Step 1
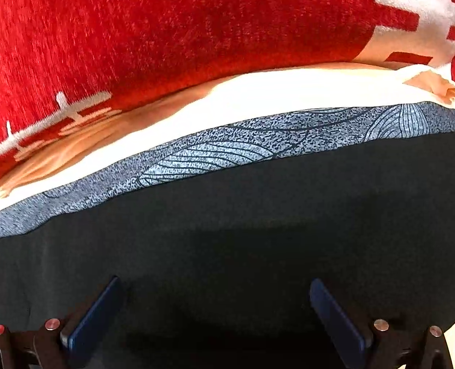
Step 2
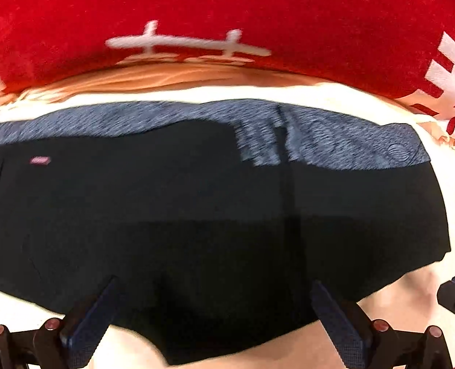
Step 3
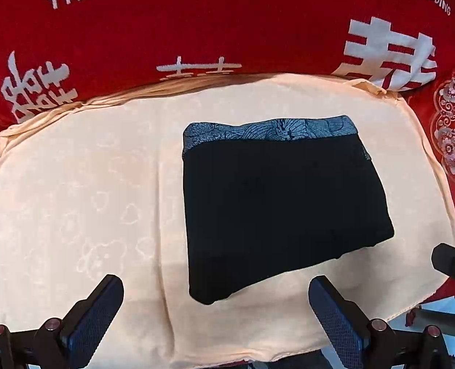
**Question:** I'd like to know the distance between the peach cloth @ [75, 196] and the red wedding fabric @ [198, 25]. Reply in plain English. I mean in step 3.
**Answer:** A string stretched from the peach cloth @ [75, 196] to the red wedding fabric @ [198, 25] would measure 13.8 in.

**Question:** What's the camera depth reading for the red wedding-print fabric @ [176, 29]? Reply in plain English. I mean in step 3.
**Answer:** Along the camera's viewing axis, the red wedding-print fabric @ [176, 29] is 11.7 in out.

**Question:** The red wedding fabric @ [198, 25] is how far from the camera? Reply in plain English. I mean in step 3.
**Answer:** The estimated depth of the red wedding fabric @ [198, 25] from the camera is 11.8 in.

